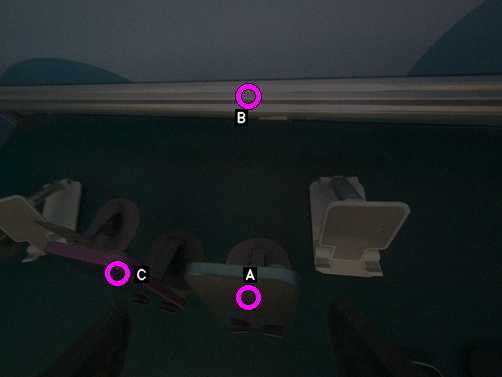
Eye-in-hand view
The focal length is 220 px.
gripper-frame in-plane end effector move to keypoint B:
3 centimeters to the right, 5 centimeters up.
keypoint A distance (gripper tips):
7 centimeters.
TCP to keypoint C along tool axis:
5 centimeters.
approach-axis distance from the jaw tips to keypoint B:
24 centimeters.
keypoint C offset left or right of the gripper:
7 centimeters to the left.
